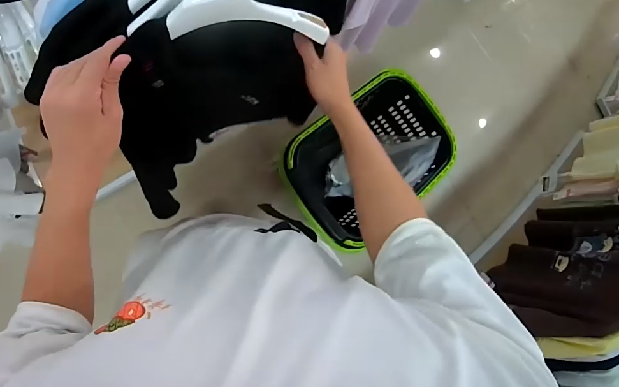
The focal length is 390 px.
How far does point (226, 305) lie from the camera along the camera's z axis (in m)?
0.301

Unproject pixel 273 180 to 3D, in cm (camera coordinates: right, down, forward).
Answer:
(-13.1, -4.9, 142.5)

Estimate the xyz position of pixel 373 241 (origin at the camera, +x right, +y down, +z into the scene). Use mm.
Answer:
(82, 62, 491)

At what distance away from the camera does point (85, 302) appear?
37.6 centimetres

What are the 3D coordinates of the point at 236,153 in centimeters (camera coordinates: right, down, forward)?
(-27.2, -14.7, 144.0)

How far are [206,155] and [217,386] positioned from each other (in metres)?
1.271

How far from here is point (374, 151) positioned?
499mm

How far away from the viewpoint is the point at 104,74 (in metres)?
0.298

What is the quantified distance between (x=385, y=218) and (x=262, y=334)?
25.2 centimetres

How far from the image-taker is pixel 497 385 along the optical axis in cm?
23.2

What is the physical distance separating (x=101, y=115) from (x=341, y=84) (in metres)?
0.327

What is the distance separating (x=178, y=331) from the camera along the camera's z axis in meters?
0.262

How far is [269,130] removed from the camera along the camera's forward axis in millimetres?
1533

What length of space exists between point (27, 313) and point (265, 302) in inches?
9.92

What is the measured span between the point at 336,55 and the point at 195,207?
0.939m

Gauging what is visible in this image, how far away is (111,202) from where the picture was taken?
1202 mm

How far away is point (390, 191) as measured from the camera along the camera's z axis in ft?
1.574
